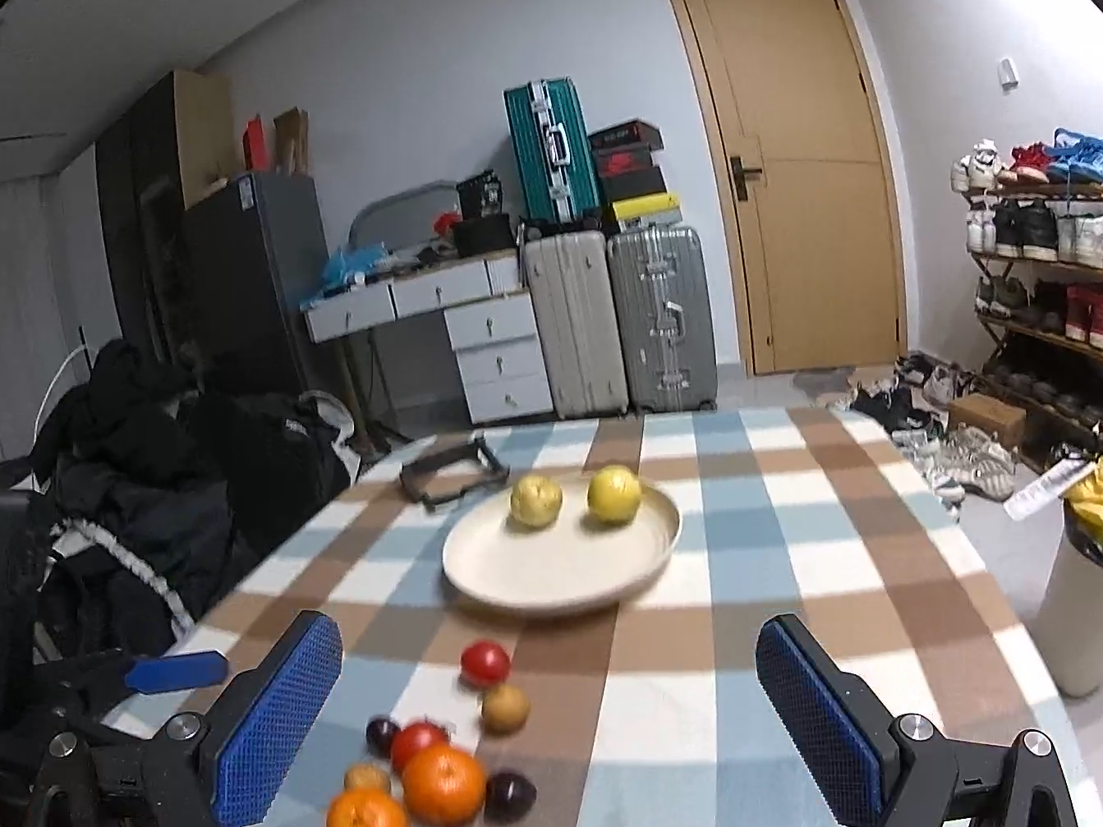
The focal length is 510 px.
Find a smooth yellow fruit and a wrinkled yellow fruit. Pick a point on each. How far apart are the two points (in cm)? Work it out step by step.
Smooth yellow fruit: pixel (536, 499), depth ≈ 45.2 cm
Wrinkled yellow fruit: pixel (614, 488), depth ≈ 43.0 cm
Gap in the image plane ≈ 6.8 cm
Depth gap = 45.2 - 43.0 = 2.2 cm
Straight-line distance = sqrt(gap in the image plane^2 + depth gap^2) = sqrt(6.8^2 + 2.2^2) = 7.1 cm
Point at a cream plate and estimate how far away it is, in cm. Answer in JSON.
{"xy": [573, 566], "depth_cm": 40.7}
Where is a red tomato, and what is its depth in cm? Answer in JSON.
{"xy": [418, 732], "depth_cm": 24.3}
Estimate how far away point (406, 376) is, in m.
2.51
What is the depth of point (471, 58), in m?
1.81
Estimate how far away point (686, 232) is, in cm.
164.7
